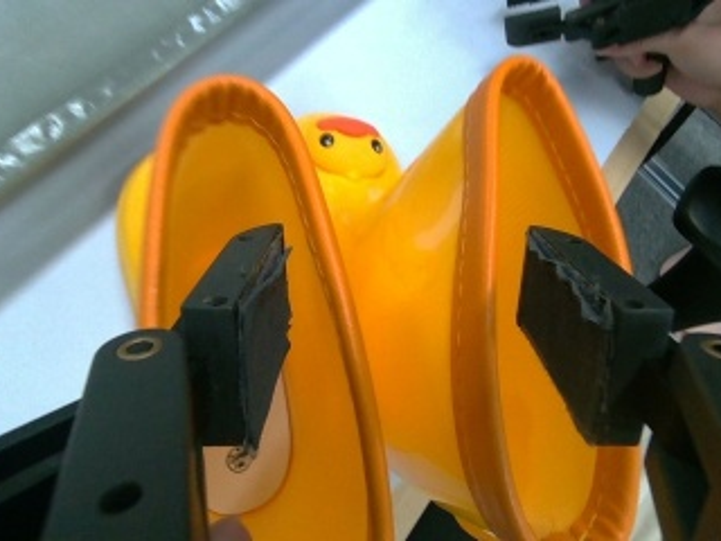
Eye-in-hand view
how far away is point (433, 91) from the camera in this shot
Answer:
The depth is 14.4 inches.
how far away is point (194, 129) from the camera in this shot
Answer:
The depth is 4.9 inches.
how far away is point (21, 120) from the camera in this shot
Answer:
The depth is 11.0 inches.
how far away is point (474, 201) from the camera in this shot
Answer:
The depth is 5.5 inches.
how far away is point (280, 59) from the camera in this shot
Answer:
The depth is 13.3 inches.
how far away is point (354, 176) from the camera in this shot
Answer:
The depth is 10.9 inches.
